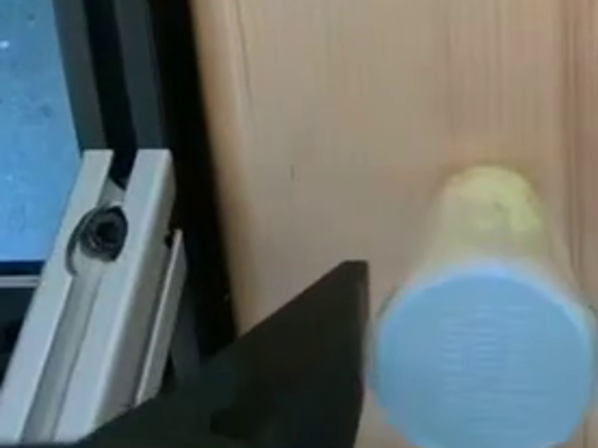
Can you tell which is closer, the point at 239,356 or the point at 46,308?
the point at 239,356

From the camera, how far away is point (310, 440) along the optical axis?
74mm

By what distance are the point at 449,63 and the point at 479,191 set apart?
0.029 metres

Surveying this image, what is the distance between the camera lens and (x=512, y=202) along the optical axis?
0.108 m

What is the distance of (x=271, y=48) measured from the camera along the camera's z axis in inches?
5.62

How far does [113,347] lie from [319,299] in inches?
2.44

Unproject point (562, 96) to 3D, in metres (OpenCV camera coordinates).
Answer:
(0.050, -0.024, 0.126)

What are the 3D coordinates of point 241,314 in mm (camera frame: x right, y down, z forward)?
(-12, 20, 164)

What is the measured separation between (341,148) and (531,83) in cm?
4.1

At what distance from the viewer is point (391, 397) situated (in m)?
0.082

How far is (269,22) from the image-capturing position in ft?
0.463

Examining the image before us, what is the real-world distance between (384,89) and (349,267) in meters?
0.049

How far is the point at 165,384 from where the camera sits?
15.1 cm

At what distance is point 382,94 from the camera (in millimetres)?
138

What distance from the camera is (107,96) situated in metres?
0.149

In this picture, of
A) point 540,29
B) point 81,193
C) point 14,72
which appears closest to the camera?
point 540,29

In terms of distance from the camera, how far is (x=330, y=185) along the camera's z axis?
14.7 centimetres

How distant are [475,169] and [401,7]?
34 millimetres

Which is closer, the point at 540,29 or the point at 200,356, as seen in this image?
the point at 540,29

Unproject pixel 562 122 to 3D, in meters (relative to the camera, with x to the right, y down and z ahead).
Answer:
(0.050, -0.019, 0.128)

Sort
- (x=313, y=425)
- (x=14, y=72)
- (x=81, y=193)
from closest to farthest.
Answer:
(x=313, y=425), (x=81, y=193), (x=14, y=72)

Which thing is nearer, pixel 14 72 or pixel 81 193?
pixel 81 193
